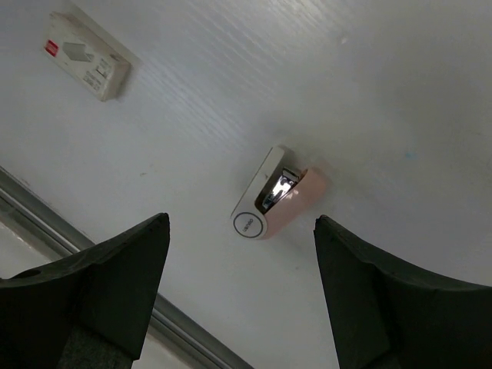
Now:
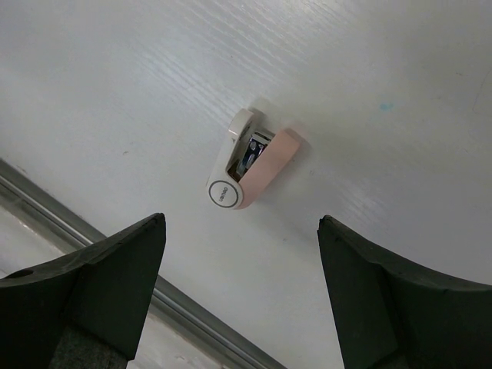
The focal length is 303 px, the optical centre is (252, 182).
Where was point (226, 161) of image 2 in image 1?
[256, 193]
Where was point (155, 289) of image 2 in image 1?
[153, 308]
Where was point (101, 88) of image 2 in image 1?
[127, 110]
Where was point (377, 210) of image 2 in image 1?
[391, 246]
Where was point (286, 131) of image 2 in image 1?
[314, 170]
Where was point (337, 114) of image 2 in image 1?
[363, 158]
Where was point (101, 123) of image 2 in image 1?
[122, 144]
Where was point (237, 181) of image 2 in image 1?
[263, 214]
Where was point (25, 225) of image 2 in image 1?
[19, 237]
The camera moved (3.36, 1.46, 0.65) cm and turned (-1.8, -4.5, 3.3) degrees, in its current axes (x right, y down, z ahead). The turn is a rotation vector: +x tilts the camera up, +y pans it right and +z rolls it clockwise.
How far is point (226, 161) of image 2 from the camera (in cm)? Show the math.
Match in image 1: (256, 193)
Lens distortion: small
Corrected for the turn = (256, 193) rotated by (1.8, 4.5, -3.3) degrees = (280, 183)
Parallax in x = 280 - 226 = 54 px
Pixels from centre = 280 - 252 = 28 px
Depth = (focal length × move right - pixels from centre × move ahead) / parallax = (303 × 3.36 - 28 × 0.65) / 54 = (1018.08 - 18.2) / 54 = 999.88 / 54 = 18.5 cm
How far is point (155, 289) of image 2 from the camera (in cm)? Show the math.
Match in image 1: (153, 308)
Lens distortion: small
Corrected for the turn = (153, 308) rotated by (1.8, 4.5, -3.3) degrees = (187, 299)
Parallax in x = 187 - 155 = 32 px
Pixels from centre = 187 - 252 = -65 px
Depth = (focal length × move right - pixels from centre × move ahead) / parallax = (303 × 3.36 - (-65) × 0.65) / 32 = (1018.08 - (-42.25)) / 32 = 1060.33 / 32 = 33.1 cm
